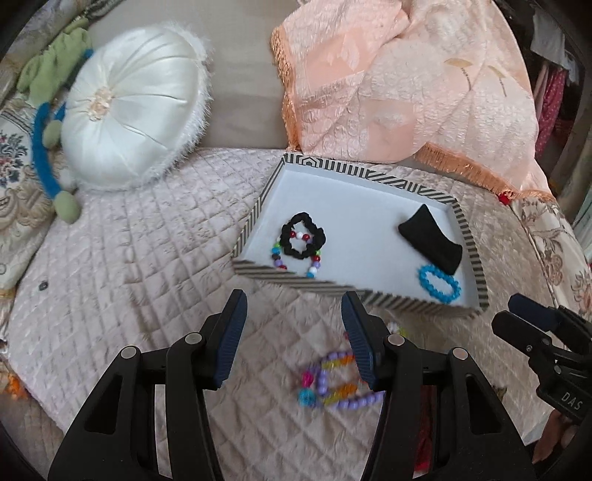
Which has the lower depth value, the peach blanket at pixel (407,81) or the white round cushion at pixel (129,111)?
white round cushion
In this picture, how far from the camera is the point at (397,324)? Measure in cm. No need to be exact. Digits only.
23
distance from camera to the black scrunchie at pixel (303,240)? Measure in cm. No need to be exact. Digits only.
30
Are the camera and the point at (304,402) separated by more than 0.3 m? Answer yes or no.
no
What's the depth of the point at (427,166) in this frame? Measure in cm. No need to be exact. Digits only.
45
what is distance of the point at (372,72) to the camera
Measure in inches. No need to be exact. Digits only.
13
